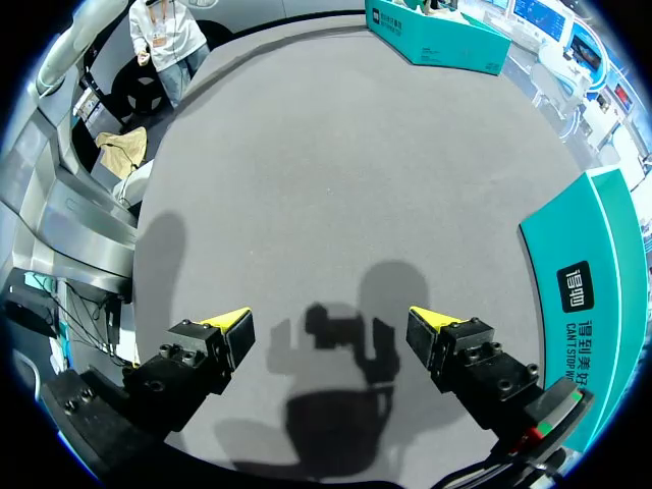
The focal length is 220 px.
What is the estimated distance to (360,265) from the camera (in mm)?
224

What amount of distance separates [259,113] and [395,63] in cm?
32.6

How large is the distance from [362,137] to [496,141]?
243 millimetres

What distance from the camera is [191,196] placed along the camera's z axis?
0.285 meters

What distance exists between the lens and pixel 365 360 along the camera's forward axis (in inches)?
7.46

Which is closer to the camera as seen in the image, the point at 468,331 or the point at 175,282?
the point at 468,331

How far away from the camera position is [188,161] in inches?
12.37

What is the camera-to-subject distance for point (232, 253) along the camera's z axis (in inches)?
9.62

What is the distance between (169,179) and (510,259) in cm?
55.2

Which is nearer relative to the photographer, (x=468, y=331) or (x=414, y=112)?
(x=468, y=331)

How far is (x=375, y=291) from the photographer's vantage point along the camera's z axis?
21.3 centimetres

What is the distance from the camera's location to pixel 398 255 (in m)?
0.223

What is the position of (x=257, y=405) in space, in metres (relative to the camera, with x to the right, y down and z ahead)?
(-0.084, 0.196, 0.178)

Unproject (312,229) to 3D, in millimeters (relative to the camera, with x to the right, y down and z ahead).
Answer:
(-21, -5, 244)

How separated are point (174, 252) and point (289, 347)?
0.703 ft

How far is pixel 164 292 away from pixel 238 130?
29.0 centimetres

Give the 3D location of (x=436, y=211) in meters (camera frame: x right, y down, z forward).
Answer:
(0.127, -0.027, 0.235)

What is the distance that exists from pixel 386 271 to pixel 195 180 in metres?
0.316

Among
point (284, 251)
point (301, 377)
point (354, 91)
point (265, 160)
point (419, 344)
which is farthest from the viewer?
point (354, 91)

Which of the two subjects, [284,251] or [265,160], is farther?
[265,160]

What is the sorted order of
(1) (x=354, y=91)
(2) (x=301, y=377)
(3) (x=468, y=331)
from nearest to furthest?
(3) (x=468, y=331), (2) (x=301, y=377), (1) (x=354, y=91)

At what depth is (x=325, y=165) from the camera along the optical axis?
0.272m

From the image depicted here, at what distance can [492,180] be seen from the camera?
0.240 metres
